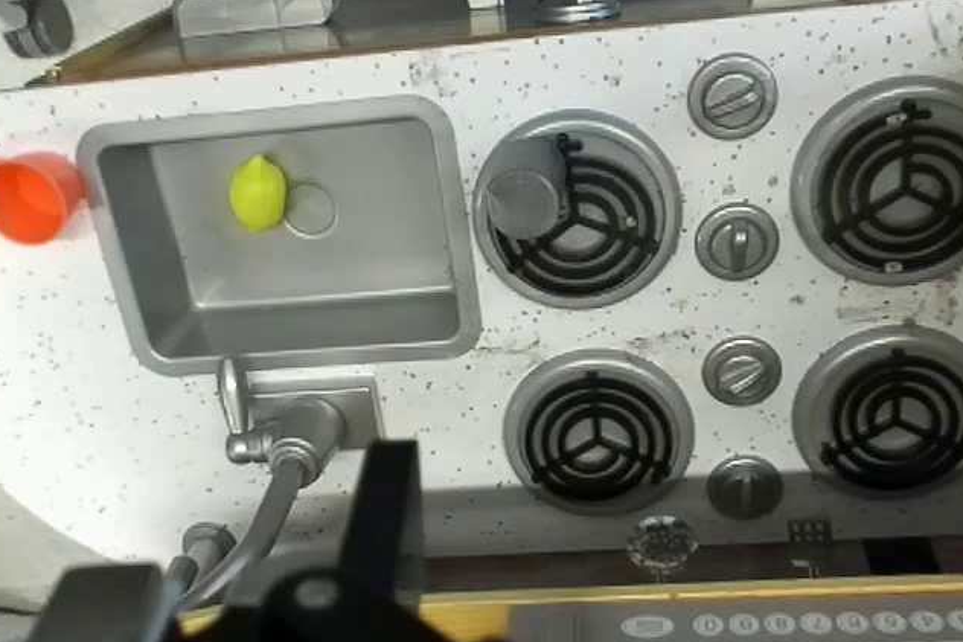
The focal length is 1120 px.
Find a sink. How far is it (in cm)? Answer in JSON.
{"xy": [372, 244], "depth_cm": 80.1}
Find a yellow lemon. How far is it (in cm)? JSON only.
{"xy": [256, 194], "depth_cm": 76.5}
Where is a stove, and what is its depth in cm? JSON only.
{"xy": [655, 331], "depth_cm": 74.3}
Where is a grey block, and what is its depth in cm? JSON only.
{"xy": [523, 194], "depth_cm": 62.6}
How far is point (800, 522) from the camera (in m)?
0.80
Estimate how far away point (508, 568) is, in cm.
82.4
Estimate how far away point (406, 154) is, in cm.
76.7
